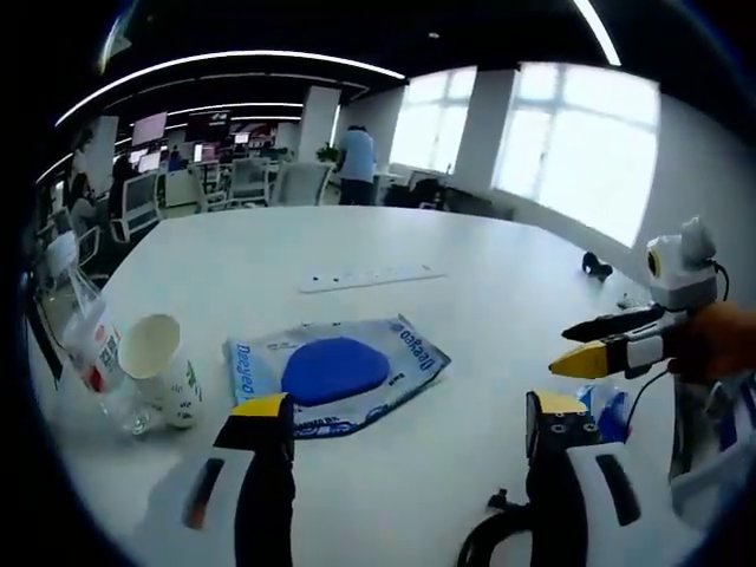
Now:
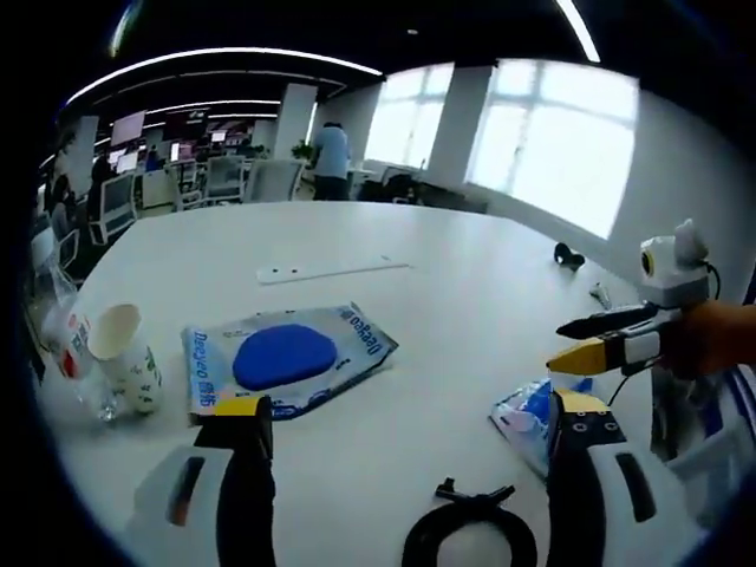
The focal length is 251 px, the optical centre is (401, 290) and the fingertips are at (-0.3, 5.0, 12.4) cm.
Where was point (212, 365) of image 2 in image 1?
[257, 379]
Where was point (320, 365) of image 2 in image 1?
[373, 380]
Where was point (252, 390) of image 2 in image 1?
[303, 406]
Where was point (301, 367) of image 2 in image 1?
[354, 383]
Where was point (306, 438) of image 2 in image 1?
[360, 453]
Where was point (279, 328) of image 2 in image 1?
[327, 341]
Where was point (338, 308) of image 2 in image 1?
[386, 321]
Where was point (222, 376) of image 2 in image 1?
[270, 391]
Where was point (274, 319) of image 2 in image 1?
[321, 331]
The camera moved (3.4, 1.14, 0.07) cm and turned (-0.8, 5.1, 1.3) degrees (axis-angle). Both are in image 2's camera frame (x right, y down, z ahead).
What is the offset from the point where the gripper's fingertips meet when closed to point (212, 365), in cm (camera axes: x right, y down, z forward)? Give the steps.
In image 1: (257, 379)
Lens distortion: too large to triangulate
Estimated depth ≈ 18.5 cm
Right of the camera ≈ -18.6 cm
Down from the camera ≈ 7.3 cm
Offset = (right, down, depth) - fingertips = (-18.6, 7.3, 18.5) - (-0.3, 5.0, 12.4) = (-18.3, 2.3, 6.1) cm
Is that point where the fingertips would close? no
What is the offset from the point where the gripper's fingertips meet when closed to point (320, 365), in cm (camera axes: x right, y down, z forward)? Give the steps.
In image 1: (373, 380)
Lens distortion: too large to triangulate
Estimated depth ≈ 22.7 cm
Right of the camera ≈ -7.8 cm
Down from the camera ≈ 7.3 cm
Offset = (right, down, depth) - fingertips = (-7.8, 7.3, 22.7) - (-0.3, 5.0, 12.4) = (-7.5, 2.3, 10.3) cm
Is that point where the fingertips would close? no
